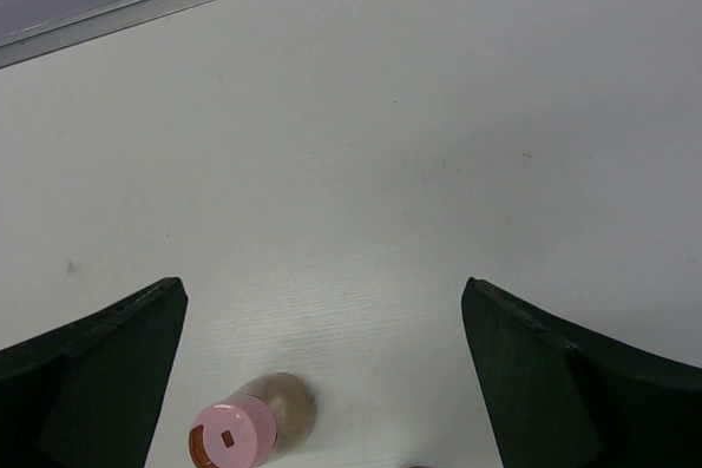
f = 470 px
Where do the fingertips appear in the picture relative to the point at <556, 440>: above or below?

In the picture, the fingertips are above the point at <556, 440>.

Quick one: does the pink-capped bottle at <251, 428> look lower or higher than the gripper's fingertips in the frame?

The pink-capped bottle at <251, 428> is lower in the frame.

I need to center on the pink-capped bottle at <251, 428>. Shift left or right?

I'd say left.

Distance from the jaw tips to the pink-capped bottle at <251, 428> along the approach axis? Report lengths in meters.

0.01 meters along the approach axis.

